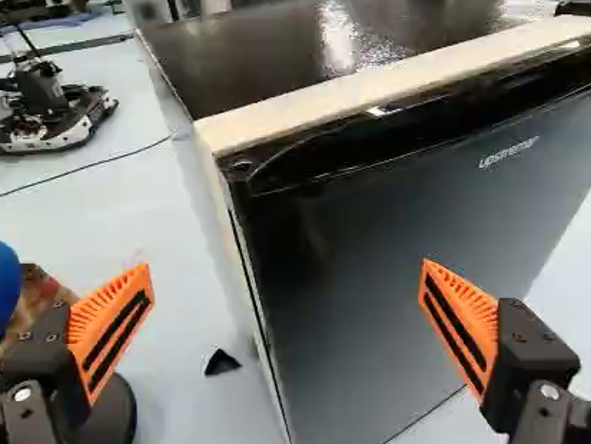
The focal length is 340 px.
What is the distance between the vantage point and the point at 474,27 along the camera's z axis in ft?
1.047

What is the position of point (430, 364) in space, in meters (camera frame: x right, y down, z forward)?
(0.211, 0.223, 0.563)

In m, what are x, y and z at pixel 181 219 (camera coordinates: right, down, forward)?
(-0.449, -0.010, 1.324)

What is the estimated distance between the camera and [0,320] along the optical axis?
45.5 cm

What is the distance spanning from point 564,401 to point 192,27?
46.7 cm

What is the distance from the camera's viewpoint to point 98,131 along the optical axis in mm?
1894

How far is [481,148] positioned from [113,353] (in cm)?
26.9

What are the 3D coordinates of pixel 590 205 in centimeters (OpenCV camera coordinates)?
(104.4, -6.1, 123.9)

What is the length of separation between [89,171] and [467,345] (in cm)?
184.5

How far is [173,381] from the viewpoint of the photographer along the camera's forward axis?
89.0 cm

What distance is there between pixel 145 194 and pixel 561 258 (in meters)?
1.533

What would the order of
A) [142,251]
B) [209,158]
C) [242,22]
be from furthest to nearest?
[142,251] → [242,22] → [209,158]

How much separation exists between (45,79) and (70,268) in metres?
1.189

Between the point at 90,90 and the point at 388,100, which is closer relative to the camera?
the point at 388,100

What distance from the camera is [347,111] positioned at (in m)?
0.213

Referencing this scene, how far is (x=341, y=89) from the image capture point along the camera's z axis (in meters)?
0.236

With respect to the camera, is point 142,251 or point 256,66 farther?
point 142,251

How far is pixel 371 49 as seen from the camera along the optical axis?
29.4cm

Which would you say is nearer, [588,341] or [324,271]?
[324,271]

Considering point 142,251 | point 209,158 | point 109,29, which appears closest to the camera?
point 209,158

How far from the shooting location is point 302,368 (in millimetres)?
352

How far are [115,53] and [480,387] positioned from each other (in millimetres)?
3660

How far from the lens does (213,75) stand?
0.921 feet
